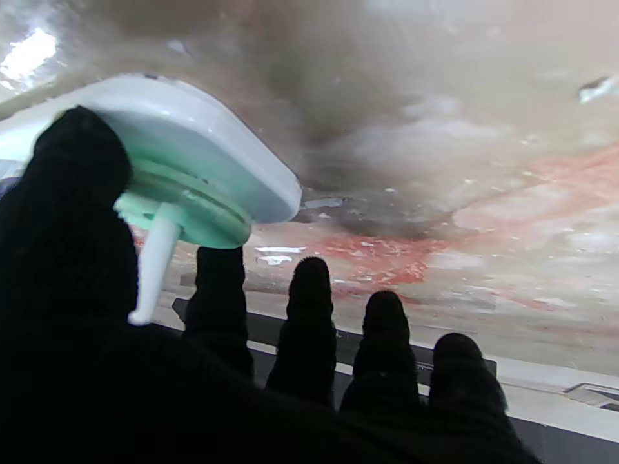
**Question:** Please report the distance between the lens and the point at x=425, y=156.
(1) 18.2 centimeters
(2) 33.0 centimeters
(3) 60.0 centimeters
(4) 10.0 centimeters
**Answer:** (4)

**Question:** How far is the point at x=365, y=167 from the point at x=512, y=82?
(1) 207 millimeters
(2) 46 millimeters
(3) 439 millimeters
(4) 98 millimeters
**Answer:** (2)

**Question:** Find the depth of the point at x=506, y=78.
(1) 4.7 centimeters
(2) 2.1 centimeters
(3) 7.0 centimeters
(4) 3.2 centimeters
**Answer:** (3)

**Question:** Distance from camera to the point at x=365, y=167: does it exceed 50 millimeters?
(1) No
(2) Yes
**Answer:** (2)

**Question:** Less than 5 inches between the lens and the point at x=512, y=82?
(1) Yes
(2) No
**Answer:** (1)

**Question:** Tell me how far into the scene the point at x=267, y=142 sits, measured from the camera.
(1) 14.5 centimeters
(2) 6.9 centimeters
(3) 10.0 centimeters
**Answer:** (3)

